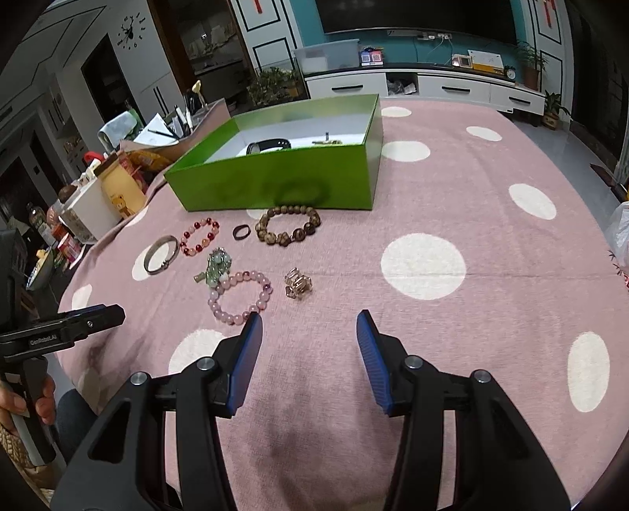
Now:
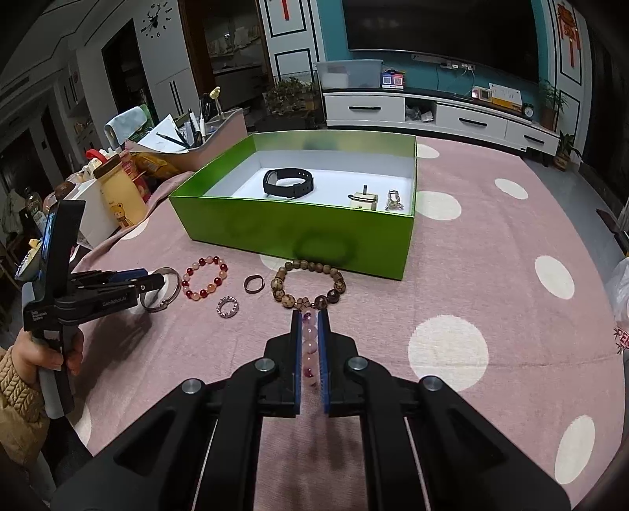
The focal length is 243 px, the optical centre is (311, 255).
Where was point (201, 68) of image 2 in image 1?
[181, 69]
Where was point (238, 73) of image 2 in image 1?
[219, 71]
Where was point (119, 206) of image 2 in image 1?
[120, 198]
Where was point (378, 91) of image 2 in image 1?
[358, 69]
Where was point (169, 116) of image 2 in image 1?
[157, 115]
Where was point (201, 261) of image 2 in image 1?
[196, 225]
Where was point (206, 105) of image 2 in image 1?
[191, 100]
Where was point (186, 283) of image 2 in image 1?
[183, 244]
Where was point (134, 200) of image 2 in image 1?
[133, 191]
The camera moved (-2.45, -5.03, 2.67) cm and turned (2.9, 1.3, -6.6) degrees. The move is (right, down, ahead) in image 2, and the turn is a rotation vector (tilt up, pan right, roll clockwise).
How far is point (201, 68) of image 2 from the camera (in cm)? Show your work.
Match in image 1: (181, 69)
Lens distortion: too large to triangulate
Estimated depth ≈ 183.4 cm
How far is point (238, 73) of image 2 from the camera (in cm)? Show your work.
Match in image 1: (219, 71)
Lens distortion: too large to triangulate
Estimated depth ≈ 257.1 cm
